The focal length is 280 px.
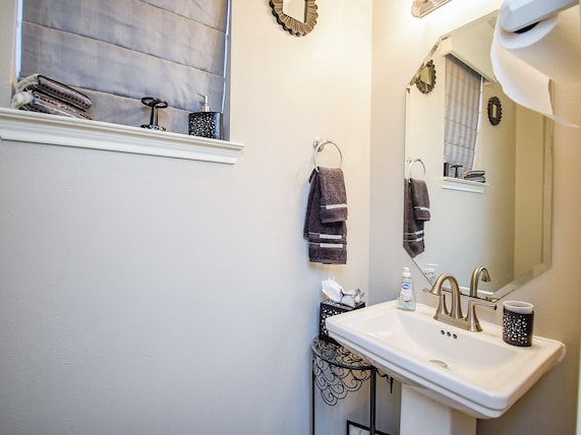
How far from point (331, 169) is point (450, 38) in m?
0.73

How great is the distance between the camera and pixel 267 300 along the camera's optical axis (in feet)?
3.95

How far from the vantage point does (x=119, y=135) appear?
90cm

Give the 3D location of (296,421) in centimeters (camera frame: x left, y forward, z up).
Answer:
(-3, 129, -95)

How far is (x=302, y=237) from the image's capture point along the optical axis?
1.30 m

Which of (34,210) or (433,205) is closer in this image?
(34,210)

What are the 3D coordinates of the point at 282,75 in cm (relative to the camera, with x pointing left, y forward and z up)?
(3, 123, 63)

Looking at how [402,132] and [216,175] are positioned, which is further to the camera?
[402,132]

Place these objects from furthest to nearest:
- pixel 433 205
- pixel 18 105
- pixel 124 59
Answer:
pixel 433 205
pixel 124 59
pixel 18 105

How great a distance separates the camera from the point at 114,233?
0.92 m

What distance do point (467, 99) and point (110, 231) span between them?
1.42m

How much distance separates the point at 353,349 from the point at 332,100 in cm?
112

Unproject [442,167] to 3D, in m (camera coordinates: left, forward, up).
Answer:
(-0.66, 1.19, 0.22)

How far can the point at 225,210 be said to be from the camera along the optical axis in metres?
1.10

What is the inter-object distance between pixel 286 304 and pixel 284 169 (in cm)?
61

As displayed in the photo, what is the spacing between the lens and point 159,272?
0.99 meters

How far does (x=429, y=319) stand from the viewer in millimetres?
1077

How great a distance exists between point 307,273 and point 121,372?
0.79 metres

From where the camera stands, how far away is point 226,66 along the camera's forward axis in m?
1.18

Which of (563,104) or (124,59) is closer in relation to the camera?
(563,104)

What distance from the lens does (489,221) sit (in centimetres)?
103

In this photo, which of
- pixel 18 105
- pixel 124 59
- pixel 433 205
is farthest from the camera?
pixel 433 205

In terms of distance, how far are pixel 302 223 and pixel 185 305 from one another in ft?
1.96
